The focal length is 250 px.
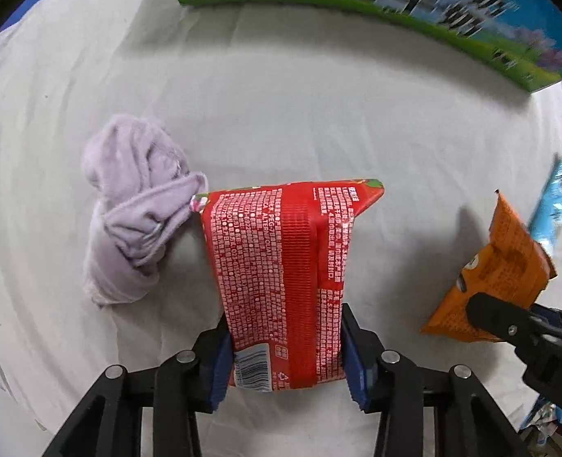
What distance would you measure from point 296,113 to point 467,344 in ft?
0.562

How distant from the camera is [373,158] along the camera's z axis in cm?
11.6

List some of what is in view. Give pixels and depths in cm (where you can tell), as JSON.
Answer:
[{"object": "red snack packet", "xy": [285, 276], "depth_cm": 8.1}, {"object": "lilac cloth", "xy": [133, 214]}]

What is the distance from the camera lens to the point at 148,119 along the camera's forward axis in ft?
0.384

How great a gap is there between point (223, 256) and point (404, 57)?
0.155 metres

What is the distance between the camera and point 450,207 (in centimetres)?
11.5

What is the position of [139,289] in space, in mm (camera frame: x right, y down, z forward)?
(-69, 29, 106)

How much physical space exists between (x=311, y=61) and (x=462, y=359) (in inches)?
7.99

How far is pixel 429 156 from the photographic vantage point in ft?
0.378

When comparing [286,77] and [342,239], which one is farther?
[286,77]

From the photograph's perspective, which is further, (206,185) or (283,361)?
(206,185)

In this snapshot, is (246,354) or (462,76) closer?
(246,354)

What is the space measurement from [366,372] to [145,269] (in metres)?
0.105

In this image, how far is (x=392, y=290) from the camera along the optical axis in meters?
0.115

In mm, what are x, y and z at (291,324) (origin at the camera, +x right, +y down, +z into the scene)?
(4, 35, 86)

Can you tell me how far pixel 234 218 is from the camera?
7.9 cm

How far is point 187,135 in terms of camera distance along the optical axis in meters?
0.117

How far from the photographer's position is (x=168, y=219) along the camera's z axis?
0.107 m
